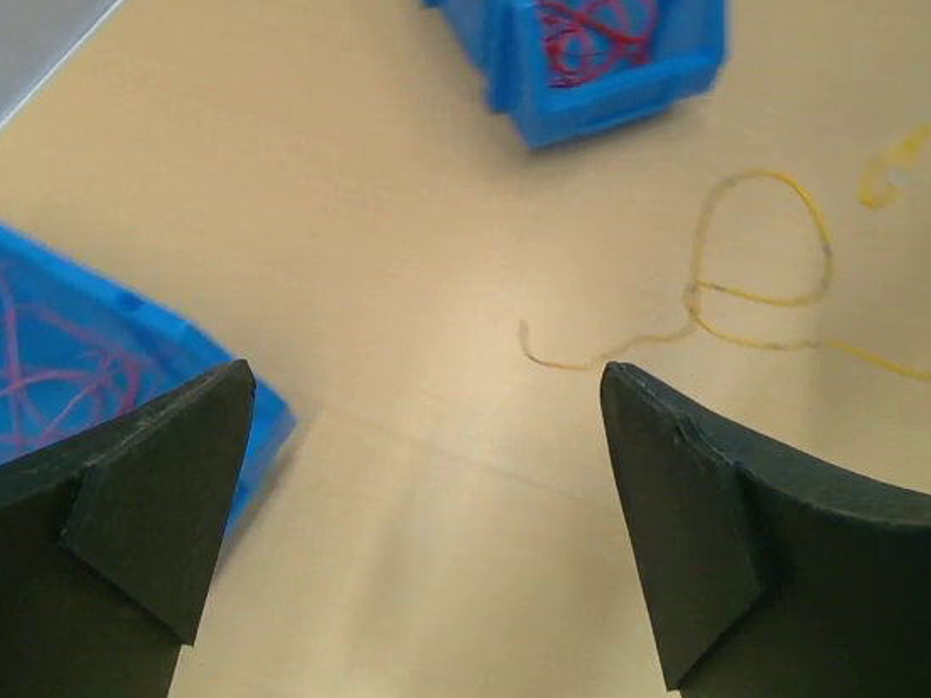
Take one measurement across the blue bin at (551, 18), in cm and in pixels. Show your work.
Physical size ≈ 20.8 cm
Edges: (447, 18), (726, 18)
Apparent size = 726 - 447 = 279 px
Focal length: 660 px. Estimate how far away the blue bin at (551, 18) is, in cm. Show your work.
Distance = focal length × physical size / apparent size = 660 × 20.8 / 279 = 49.2 cm
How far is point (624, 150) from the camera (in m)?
0.48
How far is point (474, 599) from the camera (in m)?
0.34
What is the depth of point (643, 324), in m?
0.41
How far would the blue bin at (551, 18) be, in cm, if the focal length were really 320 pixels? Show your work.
Distance = focal length × physical size / apparent size = 320 × 20.8 / 279 = 23.9 cm
